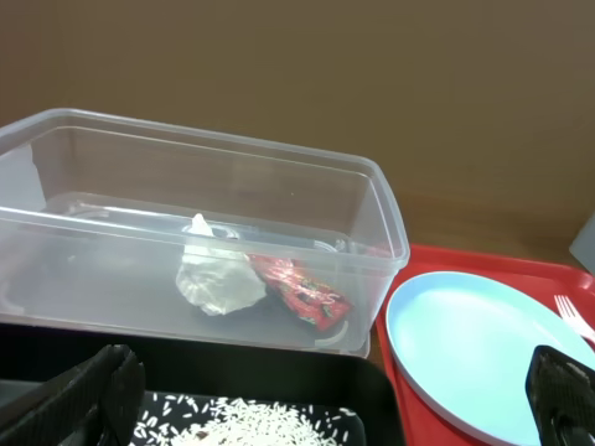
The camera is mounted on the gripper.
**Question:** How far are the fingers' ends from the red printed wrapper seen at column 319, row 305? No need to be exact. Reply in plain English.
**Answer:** Straight-line range from the fingertips to the red printed wrapper seen at column 319, row 305: 19 centimetres.

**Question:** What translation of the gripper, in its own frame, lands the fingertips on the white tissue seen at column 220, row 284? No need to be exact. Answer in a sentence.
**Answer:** The TCP reaches the white tissue seen at column 220, row 284 after a tool-frame translation of 8 centimetres to the left, 8 centimetres down and 15 centimetres forward.

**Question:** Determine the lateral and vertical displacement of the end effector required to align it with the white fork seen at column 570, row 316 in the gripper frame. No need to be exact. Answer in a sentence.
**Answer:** The alignment correction needed for the white fork seen at column 570, row 316 in the end effector's frame is 24 centimetres to the right and 19 centimetres down.

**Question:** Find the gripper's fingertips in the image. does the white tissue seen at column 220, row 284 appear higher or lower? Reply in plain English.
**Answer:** The white tissue seen at column 220, row 284 is higher in the image.

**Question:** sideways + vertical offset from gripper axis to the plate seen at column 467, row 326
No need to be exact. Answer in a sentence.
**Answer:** The in-plane displacement from the gripper axis to the plate seen at column 467, row 326 amounts to 12 centimetres to the right and 18 centimetres down.

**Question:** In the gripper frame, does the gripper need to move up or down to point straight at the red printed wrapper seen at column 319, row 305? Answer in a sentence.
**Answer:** To aim directly at the red printed wrapper seen at column 319, row 305, the end effector must shift, in its own frame, down.

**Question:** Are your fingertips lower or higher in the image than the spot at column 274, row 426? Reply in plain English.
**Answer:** The fingertips are higher in the image.

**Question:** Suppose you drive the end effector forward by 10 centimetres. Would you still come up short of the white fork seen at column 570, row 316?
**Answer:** yes

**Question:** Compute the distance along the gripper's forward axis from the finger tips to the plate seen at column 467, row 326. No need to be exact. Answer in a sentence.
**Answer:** Along the gripper's pointing direction, the plate seen at column 467, row 326 lies ahead of the fingertips by 22 centimetres.

